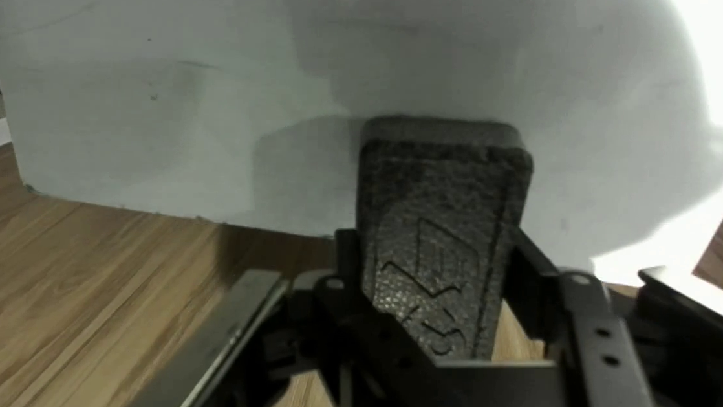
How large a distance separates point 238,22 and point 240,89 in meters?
0.024

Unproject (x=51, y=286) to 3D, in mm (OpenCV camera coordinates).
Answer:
(-395, 106, 592)

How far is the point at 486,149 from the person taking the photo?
0.418 feet

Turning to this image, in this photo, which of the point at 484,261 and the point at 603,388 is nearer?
the point at 603,388

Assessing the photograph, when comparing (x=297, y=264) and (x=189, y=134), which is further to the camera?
(x=297, y=264)

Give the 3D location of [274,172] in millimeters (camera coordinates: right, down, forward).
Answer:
(-36, -13, 196)

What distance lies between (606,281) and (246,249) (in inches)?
23.14

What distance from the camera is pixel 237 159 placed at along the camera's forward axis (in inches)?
7.75

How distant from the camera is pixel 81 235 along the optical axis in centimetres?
70.9

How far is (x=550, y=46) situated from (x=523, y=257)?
73 mm

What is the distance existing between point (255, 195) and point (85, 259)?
0.574 m

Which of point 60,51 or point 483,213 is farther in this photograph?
point 60,51

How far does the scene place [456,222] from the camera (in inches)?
5.12

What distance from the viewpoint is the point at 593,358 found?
9.0 centimetres

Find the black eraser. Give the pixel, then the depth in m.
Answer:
(446, 183), 0.128 m

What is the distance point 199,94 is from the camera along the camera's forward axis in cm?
18.9

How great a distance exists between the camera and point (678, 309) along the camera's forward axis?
0.114 m

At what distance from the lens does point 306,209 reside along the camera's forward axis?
200 millimetres
